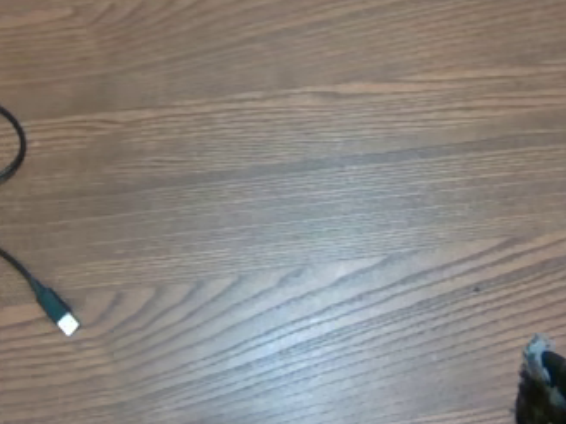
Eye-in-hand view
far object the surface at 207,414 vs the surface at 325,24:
the surface at 325,24
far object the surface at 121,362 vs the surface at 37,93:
the surface at 37,93
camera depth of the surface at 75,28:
510 millimetres
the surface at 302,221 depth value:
461 millimetres
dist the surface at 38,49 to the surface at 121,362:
296 millimetres
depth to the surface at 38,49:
500 millimetres
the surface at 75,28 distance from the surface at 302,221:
284 millimetres
